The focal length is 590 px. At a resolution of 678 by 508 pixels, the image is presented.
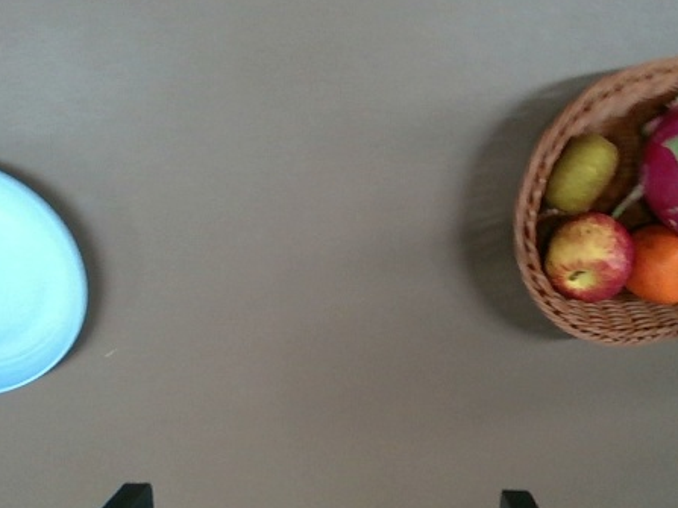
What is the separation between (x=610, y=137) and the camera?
0.533m

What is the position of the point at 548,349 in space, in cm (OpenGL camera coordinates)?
(21.4, -9.8, -58.5)

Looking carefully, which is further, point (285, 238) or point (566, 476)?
point (566, 476)

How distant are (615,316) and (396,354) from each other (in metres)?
0.209

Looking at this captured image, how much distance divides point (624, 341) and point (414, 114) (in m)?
0.279

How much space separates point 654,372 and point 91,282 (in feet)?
1.868

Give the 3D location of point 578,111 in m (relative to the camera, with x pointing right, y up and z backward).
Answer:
(0.189, 0.112, -0.465)

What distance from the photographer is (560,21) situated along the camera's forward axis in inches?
20.05

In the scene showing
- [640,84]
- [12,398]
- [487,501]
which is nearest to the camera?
[640,84]

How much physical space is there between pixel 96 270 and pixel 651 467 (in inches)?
24.52

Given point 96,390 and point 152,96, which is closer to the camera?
point 152,96

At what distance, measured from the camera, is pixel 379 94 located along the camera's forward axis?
50.8 cm

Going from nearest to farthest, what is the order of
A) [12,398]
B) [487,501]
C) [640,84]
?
[640,84] < [12,398] < [487,501]

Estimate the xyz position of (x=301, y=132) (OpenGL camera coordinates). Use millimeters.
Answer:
(-31, 102, -508)

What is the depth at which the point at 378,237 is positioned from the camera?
0.538 metres

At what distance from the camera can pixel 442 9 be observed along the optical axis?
0.497 meters

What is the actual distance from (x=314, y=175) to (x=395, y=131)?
0.260ft

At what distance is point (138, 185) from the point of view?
0.504 metres

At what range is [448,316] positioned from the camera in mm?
564

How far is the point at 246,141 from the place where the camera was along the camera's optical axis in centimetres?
50.5

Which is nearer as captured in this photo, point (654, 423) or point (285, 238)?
point (285, 238)

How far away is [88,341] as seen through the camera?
0.530m

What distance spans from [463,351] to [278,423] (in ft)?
0.645
